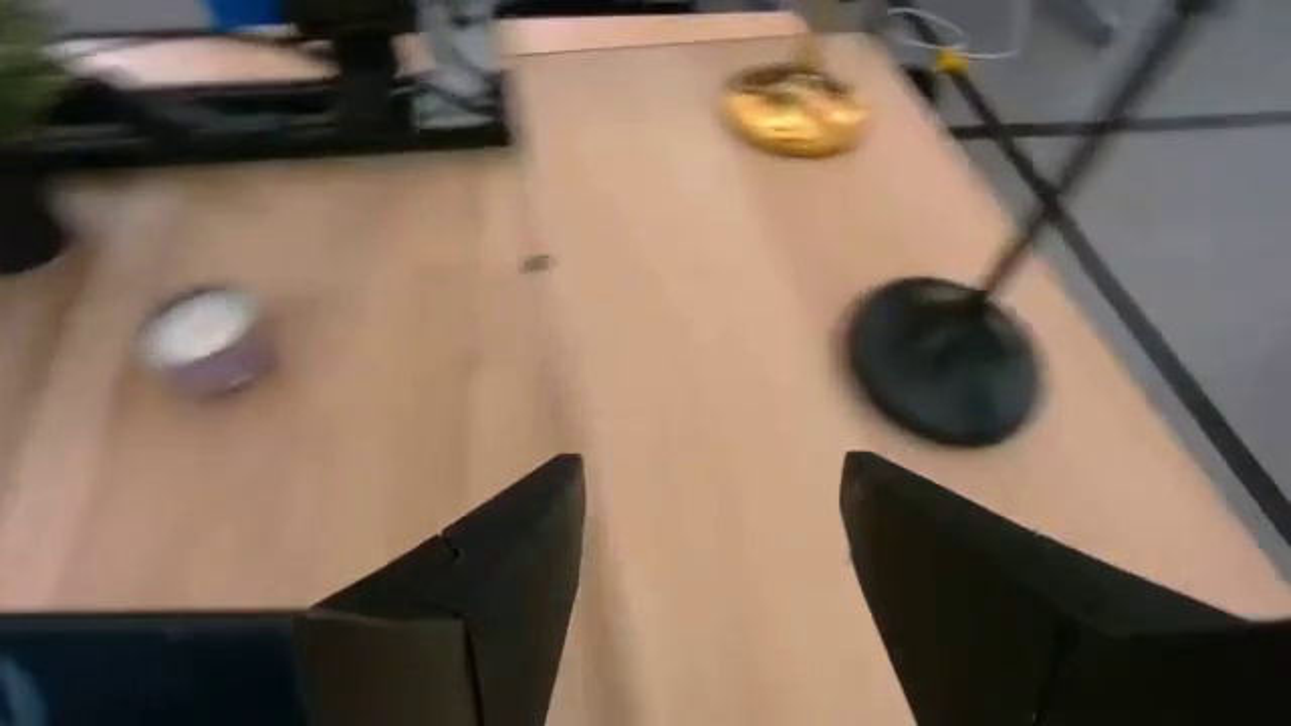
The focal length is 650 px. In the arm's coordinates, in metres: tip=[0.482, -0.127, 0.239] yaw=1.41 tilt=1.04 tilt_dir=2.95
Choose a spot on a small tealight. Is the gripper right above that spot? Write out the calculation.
Small tealight: pixel (204, 343)
Going straight down, the gripper lands at: (673, 629)
Offset right in the picture ~ -0.241 m
Offset up in the picture ~ 0.174 m
Picture right, in the arm's axes = (cos(yaw), sin(yaw)) = (cos(1.41), sin(1.41)) = (0.160, 0.987)
Picture up, in the arm's axes = (-sin(yaw), cos(yaw)) = (-0.987, 0.160)
Move = offset right * picture right + offset up * picture up = -0.241 * (0.160, 0.987) + 0.174 * (-0.987, 0.160) = (-0.210, -0.210) m
Target = tip + move = (0.482, -0.127) + (-0.210, -0.210) = (0.272, -0.337) m
Length of the move = sqrt((-0.210)**2 + (-0.210)**2) = 0.297 m
Lined up (within 0.02 m)? 0.297 >= 0.02, so no
